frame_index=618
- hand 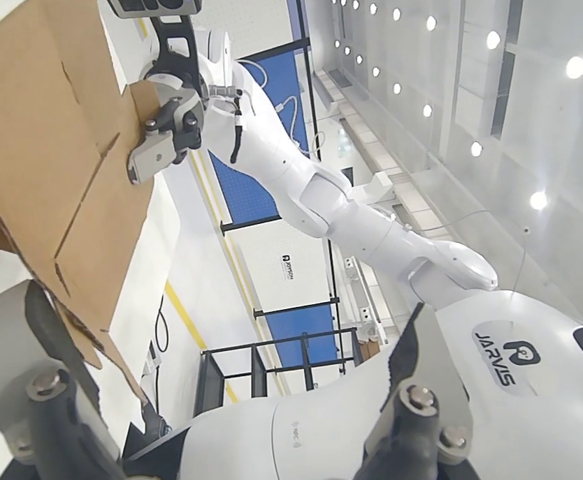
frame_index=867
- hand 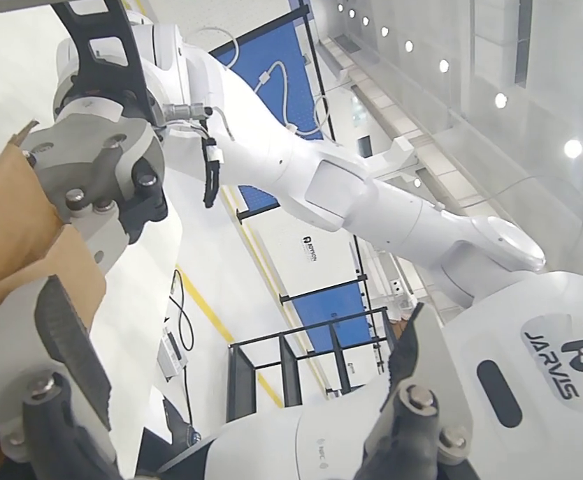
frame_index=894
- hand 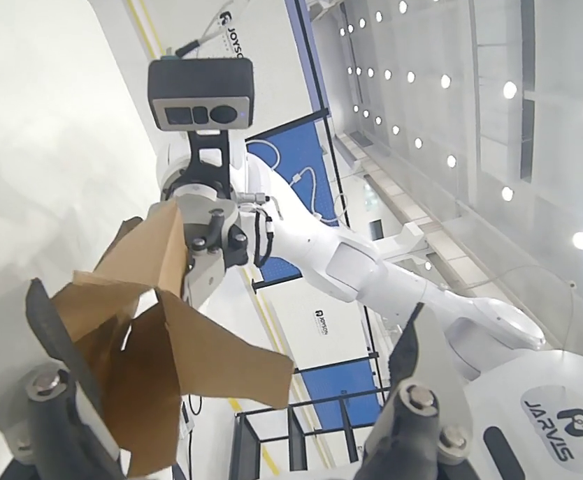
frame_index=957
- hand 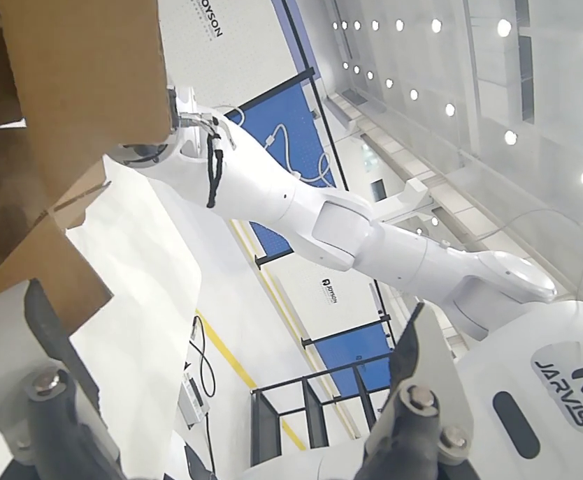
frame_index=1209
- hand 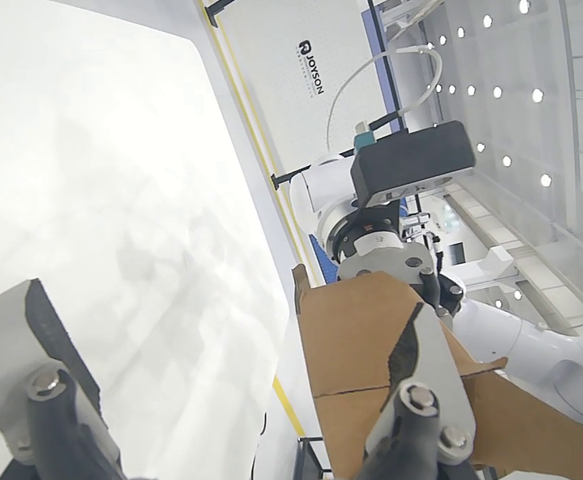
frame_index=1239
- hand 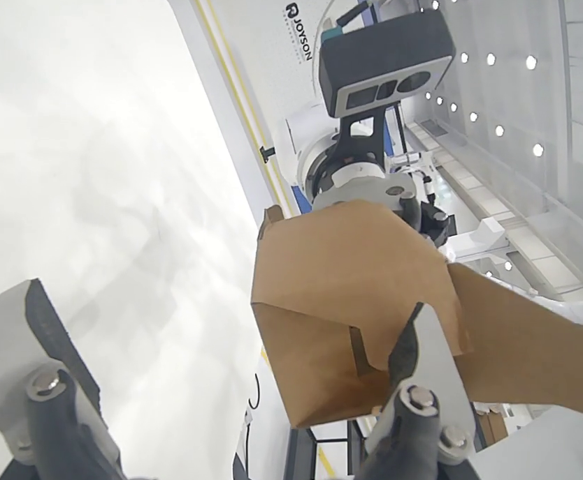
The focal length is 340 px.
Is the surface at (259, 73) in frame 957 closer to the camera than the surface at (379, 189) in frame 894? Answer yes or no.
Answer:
yes
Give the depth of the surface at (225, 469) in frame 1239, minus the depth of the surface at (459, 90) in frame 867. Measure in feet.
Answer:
-16.4 ft
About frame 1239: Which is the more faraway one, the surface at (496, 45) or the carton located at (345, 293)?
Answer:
the surface at (496, 45)
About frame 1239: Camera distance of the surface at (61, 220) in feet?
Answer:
0.8 ft
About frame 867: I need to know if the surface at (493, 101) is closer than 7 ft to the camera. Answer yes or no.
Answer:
no
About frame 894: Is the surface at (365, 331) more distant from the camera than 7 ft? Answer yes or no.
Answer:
yes
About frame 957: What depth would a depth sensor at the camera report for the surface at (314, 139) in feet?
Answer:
9.6 ft
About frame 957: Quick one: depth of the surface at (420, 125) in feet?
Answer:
20.9 ft
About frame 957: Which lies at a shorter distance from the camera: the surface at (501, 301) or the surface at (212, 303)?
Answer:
the surface at (501, 301)
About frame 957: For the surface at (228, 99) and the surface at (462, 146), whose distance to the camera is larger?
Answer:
the surface at (462, 146)
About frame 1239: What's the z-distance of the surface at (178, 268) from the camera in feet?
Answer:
1.3 ft
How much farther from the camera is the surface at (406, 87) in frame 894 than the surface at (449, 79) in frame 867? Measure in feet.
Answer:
2.9 ft
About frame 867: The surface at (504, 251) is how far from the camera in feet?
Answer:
1.6 ft
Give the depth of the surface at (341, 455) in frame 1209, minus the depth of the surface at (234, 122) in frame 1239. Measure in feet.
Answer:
-8.4 ft
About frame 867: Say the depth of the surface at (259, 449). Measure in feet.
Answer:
1.5 ft
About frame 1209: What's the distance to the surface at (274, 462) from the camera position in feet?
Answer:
5.8 ft
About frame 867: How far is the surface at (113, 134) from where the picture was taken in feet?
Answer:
0.6 ft
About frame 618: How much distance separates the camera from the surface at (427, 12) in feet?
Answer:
17.4 ft
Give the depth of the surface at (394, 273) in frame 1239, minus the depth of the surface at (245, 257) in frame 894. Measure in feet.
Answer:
-0.4 ft
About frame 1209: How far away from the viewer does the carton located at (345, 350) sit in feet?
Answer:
0.6 ft
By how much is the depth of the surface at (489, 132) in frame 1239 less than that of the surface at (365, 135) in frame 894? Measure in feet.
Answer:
3.2 ft
